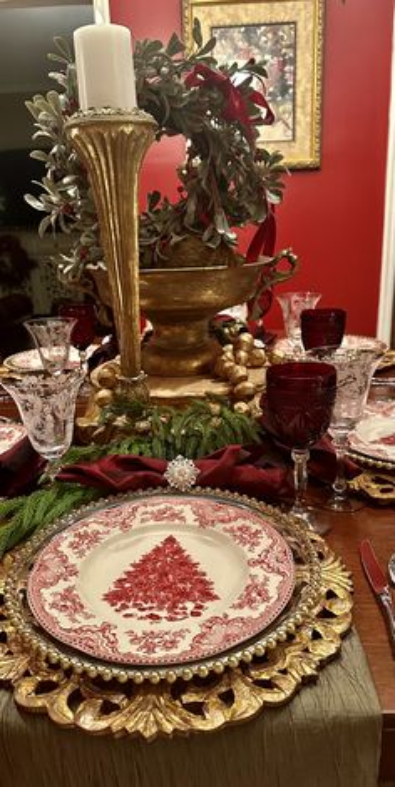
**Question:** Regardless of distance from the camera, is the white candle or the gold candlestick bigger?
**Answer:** the gold candlestick

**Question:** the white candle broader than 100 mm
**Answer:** no

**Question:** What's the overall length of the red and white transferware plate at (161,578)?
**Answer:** ~276 mm

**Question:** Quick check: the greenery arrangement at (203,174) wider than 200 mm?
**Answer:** yes

